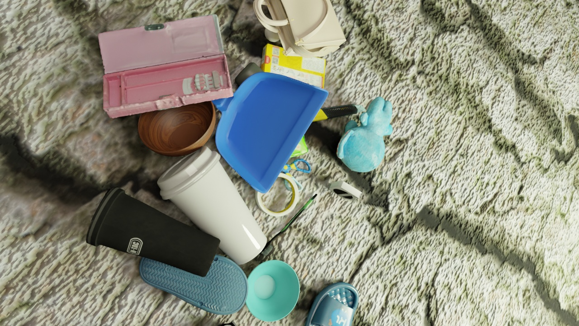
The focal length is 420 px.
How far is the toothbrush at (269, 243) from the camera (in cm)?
91.5
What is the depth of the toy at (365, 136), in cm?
96.6
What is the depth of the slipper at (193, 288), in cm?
79.7
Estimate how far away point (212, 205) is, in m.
0.735
